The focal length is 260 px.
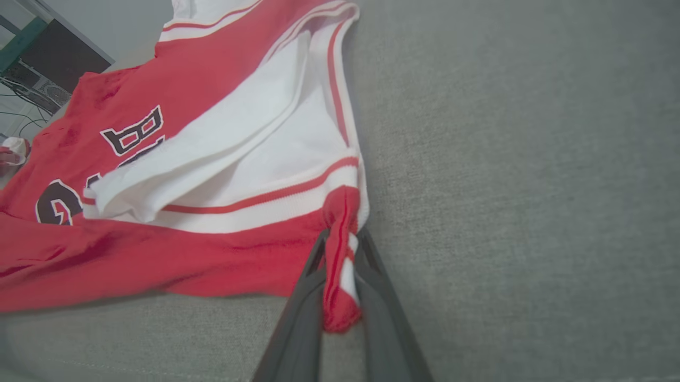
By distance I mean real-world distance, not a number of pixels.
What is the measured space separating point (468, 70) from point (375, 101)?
0.041m

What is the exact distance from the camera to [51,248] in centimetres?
16.0

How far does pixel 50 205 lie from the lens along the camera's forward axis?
0.206 m

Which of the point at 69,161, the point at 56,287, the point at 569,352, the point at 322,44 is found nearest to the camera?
the point at 569,352

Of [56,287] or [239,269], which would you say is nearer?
[239,269]

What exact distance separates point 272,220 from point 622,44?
0.496 ft

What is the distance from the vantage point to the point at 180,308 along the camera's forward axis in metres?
0.134

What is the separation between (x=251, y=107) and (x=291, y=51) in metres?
0.034

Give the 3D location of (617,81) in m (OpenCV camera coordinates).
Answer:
(0.098, -0.047, 0.088)

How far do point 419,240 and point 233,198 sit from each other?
3.30 inches

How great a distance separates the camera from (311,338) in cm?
6.2

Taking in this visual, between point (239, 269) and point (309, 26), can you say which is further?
point (309, 26)

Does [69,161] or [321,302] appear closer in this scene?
[321,302]

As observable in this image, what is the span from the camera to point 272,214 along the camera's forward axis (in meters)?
0.112

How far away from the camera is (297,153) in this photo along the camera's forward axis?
0.112 meters

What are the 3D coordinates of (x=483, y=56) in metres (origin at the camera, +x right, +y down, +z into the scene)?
(0.061, -0.067, 0.110)

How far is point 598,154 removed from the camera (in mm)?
83

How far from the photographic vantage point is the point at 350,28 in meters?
0.148

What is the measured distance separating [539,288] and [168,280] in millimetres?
158

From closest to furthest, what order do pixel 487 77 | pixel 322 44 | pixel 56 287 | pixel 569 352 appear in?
pixel 569 352 → pixel 487 77 → pixel 322 44 → pixel 56 287

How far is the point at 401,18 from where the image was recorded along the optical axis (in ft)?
0.448

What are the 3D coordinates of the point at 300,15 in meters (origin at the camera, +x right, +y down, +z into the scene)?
(-0.023, -0.118, 0.154)

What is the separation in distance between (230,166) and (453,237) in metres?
0.102
